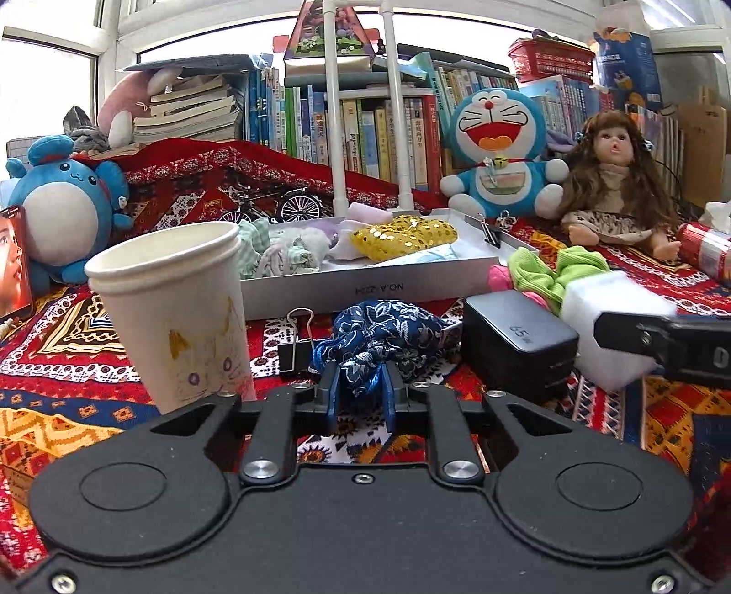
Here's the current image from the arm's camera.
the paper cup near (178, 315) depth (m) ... 0.115
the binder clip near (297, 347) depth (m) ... 0.202
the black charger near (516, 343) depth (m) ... 0.148
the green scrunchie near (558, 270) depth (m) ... 0.211
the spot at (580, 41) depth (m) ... 0.644
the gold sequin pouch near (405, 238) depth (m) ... 0.332
